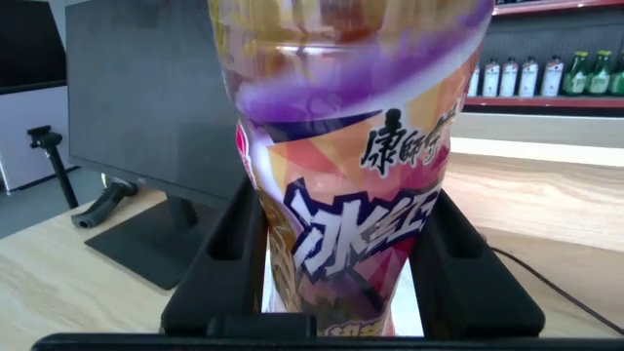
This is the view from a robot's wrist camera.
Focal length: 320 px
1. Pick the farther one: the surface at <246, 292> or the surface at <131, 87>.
the surface at <131, 87>
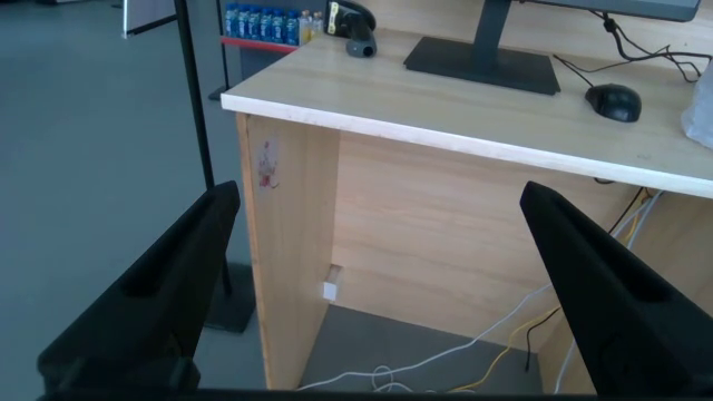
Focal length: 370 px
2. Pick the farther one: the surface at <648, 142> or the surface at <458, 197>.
the surface at <458, 197>
